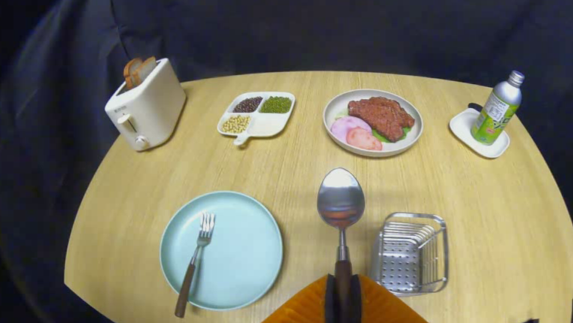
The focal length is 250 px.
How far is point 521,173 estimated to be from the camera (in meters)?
0.314

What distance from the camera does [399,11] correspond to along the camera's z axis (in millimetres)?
489

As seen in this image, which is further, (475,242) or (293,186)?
(293,186)

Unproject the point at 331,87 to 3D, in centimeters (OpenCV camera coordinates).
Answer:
(10.5, -21.2, 57.9)

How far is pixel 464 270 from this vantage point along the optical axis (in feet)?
0.791

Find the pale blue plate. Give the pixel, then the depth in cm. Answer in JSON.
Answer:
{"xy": [247, 250], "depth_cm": 33.1}

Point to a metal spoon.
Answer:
[341,202]

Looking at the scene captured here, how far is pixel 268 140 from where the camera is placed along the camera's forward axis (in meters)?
0.484

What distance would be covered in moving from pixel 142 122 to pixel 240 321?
1.521 ft

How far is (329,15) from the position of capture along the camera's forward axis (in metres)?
0.557

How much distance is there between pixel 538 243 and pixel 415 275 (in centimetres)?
24.6

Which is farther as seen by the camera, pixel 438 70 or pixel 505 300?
pixel 438 70

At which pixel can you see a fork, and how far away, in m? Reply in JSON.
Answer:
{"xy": [195, 261], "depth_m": 0.319}

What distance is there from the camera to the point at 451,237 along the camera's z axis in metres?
0.280

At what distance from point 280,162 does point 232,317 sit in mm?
301

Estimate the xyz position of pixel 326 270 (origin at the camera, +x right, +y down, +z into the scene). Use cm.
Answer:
(4.7, 16.7, 29.6)

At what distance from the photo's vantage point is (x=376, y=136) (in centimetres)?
43.4

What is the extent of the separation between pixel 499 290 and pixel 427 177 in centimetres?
24.8

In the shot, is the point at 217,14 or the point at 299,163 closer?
the point at 299,163

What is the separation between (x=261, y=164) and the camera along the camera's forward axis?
44.5 centimetres

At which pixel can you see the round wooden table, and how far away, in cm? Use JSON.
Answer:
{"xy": [494, 235], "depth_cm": 25.8}

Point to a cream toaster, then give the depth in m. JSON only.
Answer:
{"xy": [147, 103], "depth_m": 0.446}

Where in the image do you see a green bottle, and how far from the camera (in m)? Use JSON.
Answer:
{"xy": [496, 112], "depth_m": 0.309}
